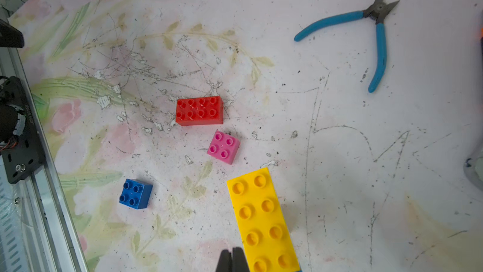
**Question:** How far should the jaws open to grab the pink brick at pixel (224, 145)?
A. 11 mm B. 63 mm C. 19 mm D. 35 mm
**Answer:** D

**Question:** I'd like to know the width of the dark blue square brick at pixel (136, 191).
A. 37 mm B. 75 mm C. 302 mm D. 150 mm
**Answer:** A

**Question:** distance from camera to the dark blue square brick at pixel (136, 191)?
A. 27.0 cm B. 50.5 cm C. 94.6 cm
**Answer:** A

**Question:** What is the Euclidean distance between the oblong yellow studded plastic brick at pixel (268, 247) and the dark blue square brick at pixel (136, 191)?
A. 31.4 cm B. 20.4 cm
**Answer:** B

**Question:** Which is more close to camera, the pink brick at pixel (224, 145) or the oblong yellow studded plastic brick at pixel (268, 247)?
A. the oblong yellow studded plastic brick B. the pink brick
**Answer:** A

